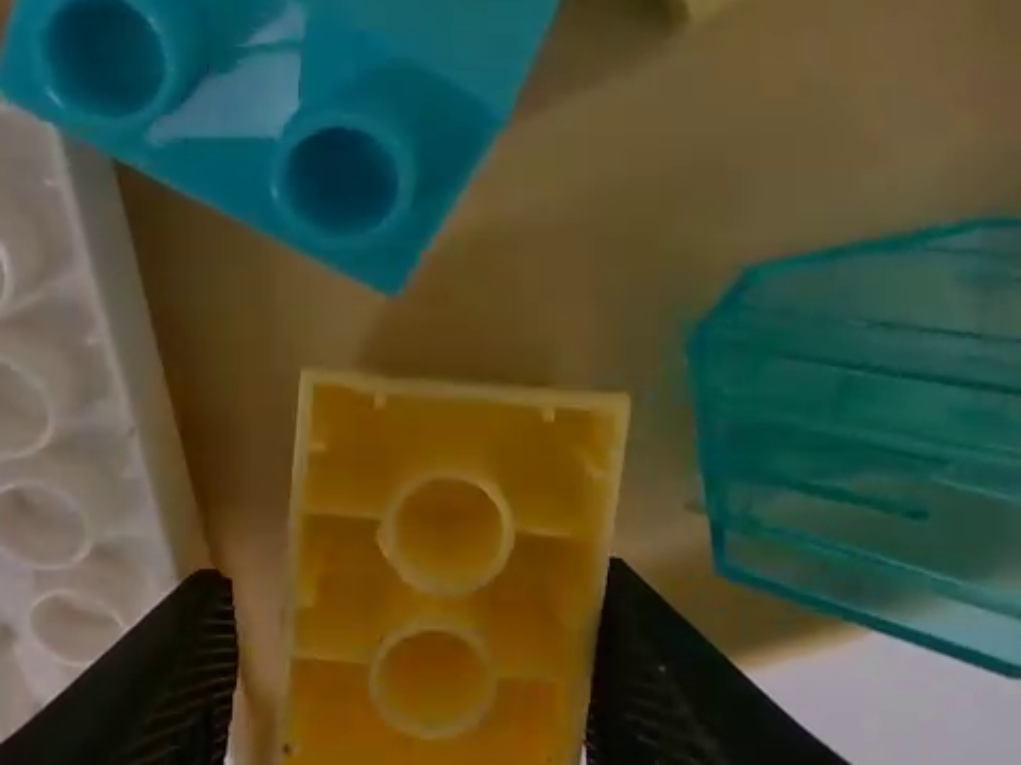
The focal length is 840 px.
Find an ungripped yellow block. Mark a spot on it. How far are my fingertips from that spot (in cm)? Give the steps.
Where the fingertips would meet: pixel (408, 612), depth: about 9.5 cm
Ungripped yellow block: pixel (438, 612), depth: about 8.0 cm
Forward = object depth - fingertip depth = 8.0 - 9.5 = -1.5 cm
Right of the fingertips: about 0.3 cm
Down from the fingertips: about -0.5 cm
Straight-line distance = sqrt(forward^2 + right^2 + down^2) = sqrt((-1.5)^2 + 0.3^2 + (-0.5)^2) = 1.6 cm
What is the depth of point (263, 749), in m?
0.113
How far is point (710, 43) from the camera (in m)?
0.081
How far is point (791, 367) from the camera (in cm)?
8.4
